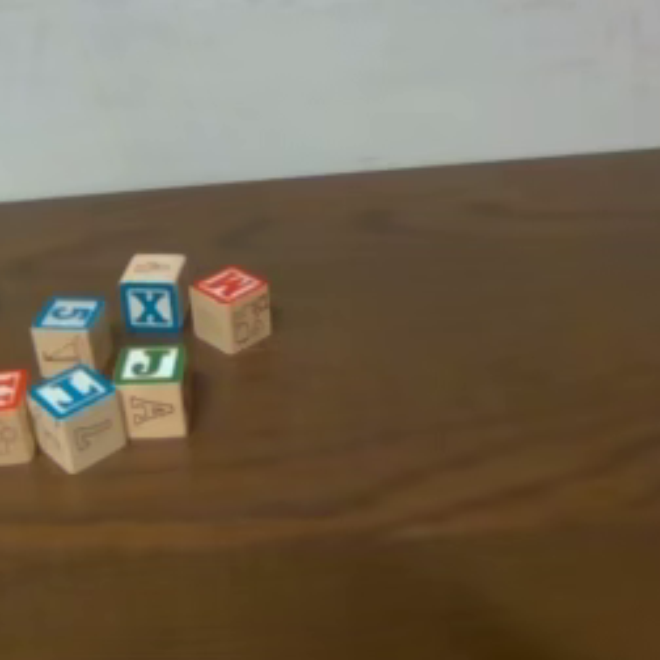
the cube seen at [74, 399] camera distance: 35.6 centimeters.
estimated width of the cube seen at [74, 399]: 3.9 centimeters.
